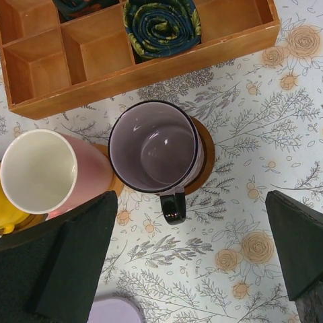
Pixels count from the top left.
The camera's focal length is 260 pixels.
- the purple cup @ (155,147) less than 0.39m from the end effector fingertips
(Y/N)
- Y
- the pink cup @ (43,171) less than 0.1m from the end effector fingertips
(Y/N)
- N
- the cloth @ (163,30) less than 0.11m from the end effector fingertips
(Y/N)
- N
